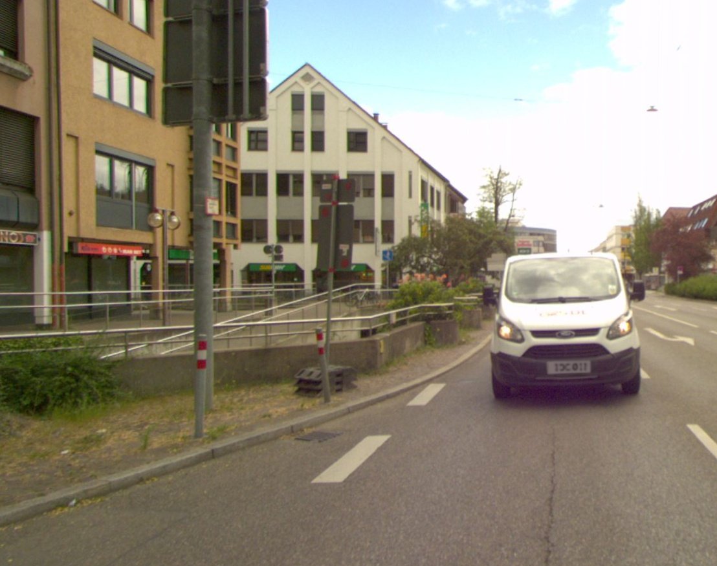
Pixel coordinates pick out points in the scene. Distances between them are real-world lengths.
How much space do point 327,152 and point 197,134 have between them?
38669mm

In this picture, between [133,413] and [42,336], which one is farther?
[42,336]

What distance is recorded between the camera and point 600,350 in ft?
21.9

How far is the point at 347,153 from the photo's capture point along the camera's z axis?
45062mm

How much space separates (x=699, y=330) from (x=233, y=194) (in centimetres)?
2202

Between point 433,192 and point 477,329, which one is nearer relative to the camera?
point 477,329

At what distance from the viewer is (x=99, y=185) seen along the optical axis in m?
27.3

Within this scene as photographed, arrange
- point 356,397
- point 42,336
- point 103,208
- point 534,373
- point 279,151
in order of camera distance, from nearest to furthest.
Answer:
point 534,373, point 356,397, point 42,336, point 103,208, point 279,151

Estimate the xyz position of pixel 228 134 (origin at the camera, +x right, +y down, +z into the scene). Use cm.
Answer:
(-130, -170, 761)

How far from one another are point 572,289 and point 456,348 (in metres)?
4.56

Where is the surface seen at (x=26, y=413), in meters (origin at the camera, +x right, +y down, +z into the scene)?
(-3.33, 1.43, 7.96)

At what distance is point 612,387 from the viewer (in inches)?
255

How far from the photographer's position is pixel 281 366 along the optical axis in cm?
938

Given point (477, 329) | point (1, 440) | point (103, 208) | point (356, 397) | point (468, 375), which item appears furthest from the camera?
point (103, 208)

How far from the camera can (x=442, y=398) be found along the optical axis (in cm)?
872

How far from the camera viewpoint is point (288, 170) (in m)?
46.2

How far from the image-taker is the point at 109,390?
834 centimetres

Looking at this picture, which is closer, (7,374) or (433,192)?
(7,374)

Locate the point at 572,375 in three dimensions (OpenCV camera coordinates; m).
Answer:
(2.57, 1.13, 6.68)

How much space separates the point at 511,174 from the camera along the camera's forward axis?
62006 mm

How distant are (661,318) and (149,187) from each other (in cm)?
2035

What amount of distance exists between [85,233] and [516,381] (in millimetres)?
19418

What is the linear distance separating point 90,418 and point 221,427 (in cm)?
152
